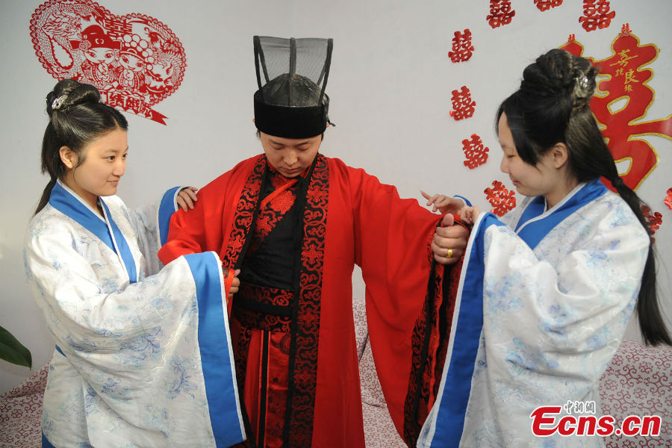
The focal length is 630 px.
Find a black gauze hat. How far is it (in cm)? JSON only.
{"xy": [292, 86], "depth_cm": 177.6}
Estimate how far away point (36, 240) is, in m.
1.716
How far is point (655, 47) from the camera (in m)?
2.347
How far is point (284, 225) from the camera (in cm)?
186.6
